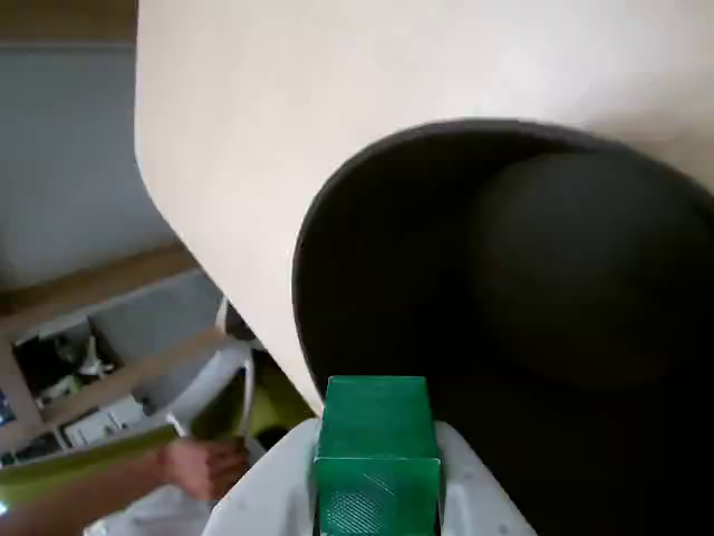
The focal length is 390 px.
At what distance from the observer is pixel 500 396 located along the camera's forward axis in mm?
185

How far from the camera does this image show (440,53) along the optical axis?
0.174 m

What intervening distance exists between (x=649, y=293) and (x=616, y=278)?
1.2 cm

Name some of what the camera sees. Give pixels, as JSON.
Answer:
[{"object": "held block", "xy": [373, 451]}]

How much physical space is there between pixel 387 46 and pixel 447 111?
1.90 inches

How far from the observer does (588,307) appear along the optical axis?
162 millimetres

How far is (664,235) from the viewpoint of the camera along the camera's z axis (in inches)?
5.38

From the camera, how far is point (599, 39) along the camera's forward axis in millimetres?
130

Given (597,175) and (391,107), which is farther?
(391,107)

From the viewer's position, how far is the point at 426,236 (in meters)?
0.177

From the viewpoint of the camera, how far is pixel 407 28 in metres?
0.183

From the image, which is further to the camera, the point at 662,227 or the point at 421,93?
the point at 421,93

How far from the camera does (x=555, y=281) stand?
168 millimetres

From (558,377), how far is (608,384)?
0.063 feet

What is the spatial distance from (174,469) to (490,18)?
2.038ft

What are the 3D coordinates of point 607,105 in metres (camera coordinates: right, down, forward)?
(0.099, -0.066, 0.136)

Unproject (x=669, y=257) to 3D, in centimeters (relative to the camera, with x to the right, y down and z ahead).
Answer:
(12.3, -1.3, 13.8)
